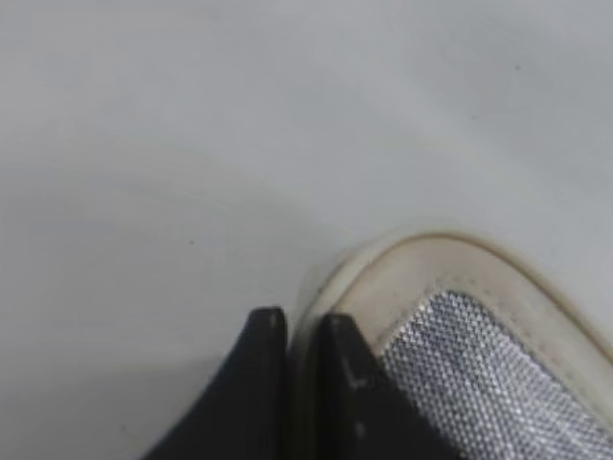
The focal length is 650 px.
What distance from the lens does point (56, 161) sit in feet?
0.918

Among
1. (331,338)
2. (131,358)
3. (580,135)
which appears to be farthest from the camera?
(580,135)

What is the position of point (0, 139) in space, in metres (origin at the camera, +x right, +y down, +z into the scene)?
(-0.132, -0.039, 0.277)

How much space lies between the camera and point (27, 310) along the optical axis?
25.9 cm

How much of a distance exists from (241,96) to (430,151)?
9.6 centimetres

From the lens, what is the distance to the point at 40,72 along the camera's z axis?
29.1cm

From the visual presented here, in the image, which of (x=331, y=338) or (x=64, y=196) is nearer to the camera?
(x=331, y=338)

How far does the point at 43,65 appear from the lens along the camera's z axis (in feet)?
0.959

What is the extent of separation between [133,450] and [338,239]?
0.392 ft

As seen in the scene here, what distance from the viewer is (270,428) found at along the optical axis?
0.269 feet

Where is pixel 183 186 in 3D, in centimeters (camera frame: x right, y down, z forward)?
(-5.5, -2.0, 28.9)

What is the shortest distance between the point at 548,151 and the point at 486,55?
0.060 metres

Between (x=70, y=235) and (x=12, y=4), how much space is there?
118 millimetres

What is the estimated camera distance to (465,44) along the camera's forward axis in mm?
342

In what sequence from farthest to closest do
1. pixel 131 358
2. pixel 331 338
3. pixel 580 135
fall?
pixel 580 135
pixel 131 358
pixel 331 338

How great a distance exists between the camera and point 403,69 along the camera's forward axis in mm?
331

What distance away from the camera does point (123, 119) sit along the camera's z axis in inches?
11.53

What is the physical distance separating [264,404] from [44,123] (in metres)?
0.237

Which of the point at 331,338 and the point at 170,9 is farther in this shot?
the point at 170,9

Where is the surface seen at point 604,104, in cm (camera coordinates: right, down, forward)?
(15.6, -6.6, 34.5)

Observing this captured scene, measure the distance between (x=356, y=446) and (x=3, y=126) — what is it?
0.254m

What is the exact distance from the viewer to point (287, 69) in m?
0.318
